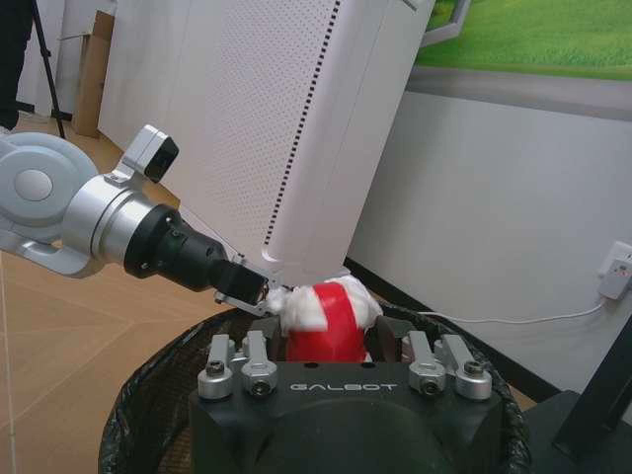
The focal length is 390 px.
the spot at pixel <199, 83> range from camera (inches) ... 54
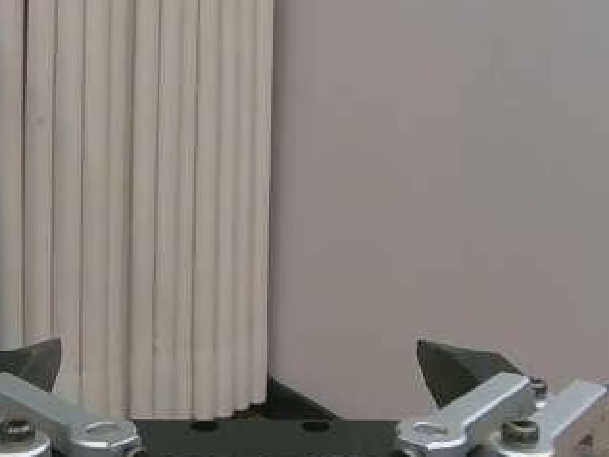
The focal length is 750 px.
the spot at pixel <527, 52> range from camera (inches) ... 29
